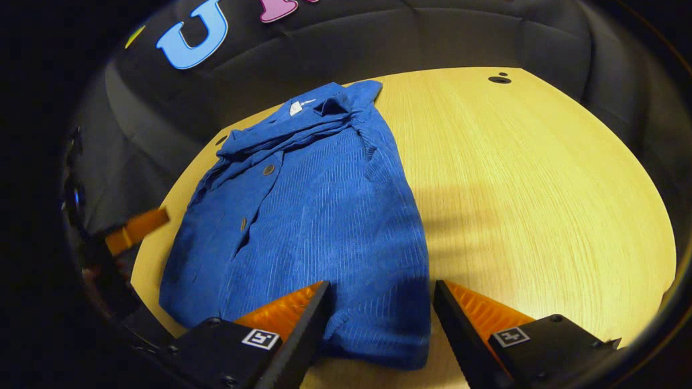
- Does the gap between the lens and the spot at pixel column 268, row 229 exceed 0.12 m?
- yes
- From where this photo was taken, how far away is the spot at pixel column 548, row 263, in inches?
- about 4.3 in
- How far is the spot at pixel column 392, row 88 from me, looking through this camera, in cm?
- about 43.3 cm
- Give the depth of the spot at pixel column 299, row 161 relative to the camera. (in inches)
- about 12.8 in
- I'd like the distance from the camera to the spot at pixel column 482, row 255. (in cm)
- about 14.3 cm
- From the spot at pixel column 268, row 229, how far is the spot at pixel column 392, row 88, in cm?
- about 42.4 cm
